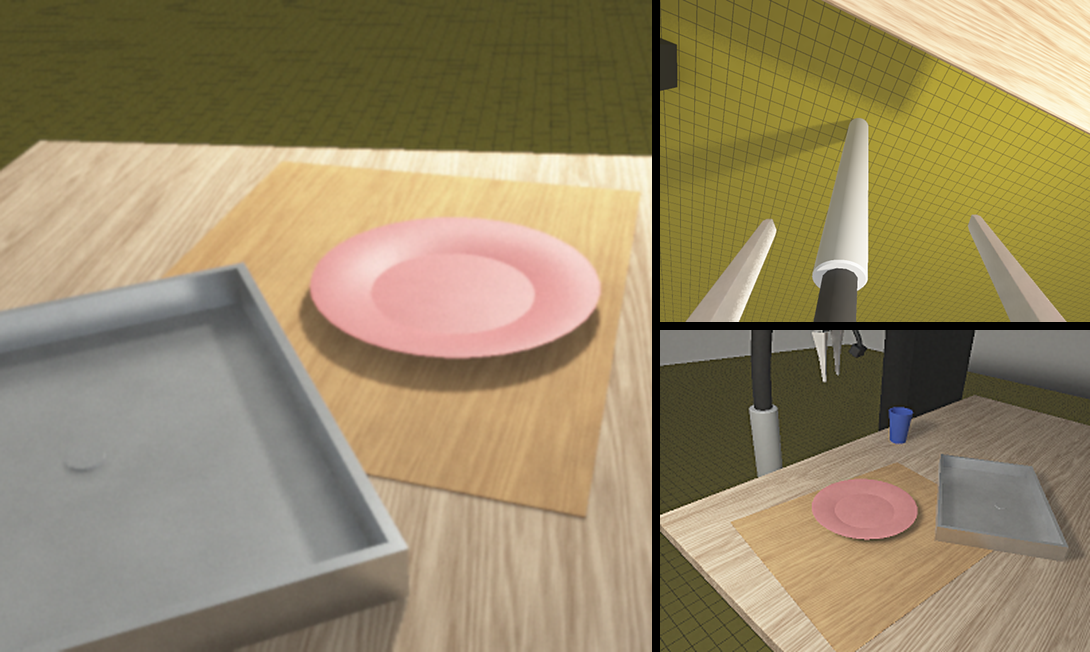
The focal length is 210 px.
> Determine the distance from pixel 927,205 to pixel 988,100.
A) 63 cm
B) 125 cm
A
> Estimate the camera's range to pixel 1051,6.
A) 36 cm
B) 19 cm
B
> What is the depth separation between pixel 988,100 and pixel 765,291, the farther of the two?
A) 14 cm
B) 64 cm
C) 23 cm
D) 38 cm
B
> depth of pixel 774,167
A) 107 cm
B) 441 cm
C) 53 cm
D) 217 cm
A
